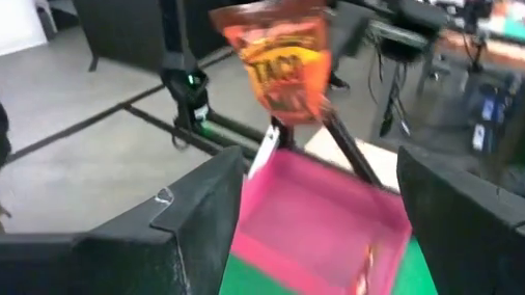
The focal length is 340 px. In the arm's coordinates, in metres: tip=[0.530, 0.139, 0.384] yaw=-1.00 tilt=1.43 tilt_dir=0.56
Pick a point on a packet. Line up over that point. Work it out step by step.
Packet: pixel (273, 30)
Spot straight below the gripper: below the picture
Gap right in the picture ≈ -0.024 m
Gap up in the picture ≈ 0.095 m
Picture right, in the arm's axes = (cos(yaw), sin(yaw)) = (cos(-1.00), sin(-1.00)) = (0.540, -0.841)
Picture up, in the arm's axes = (-sin(yaw), cos(yaw)) = (0.841, 0.540)
Move = gap right × picture right + gap up × picture up = -0.024 × (0.540, -0.841) + 0.095 × (0.841, 0.540) = (0.067, 0.071) m
Target = tip + move = (0.530, 0.139) + (0.067, 0.071) = (0.597, 0.210) m
Distance to move = √(0.067² + 0.071²) = 0.098 m
Lined up already (within 0.02 m)? 0.098 ≥ 0.02, so no
